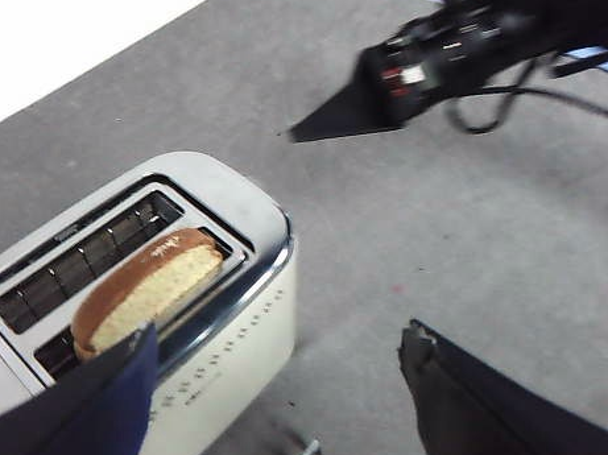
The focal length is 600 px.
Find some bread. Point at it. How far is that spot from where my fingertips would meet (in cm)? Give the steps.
Where the fingertips would meet: pixel (281, 341), depth ≈ 13.3 cm
Bread: pixel (180, 263), depth ≈ 37.5 cm
Forward = object depth - fingertip depth = 37.5 - 13.3 = 24.2 cm
Right of the fingertips ≈ -6.4 cm
Down from the fingertips ≈ 0.0 cm
Distance = sqrt(forward^2 + right^2 + down^2) = sqrt(24.2^2 + (-6.4)^2 + 0.0^2) = 25.0 cm
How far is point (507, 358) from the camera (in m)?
0.563
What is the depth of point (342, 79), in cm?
82.2
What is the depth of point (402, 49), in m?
0.362
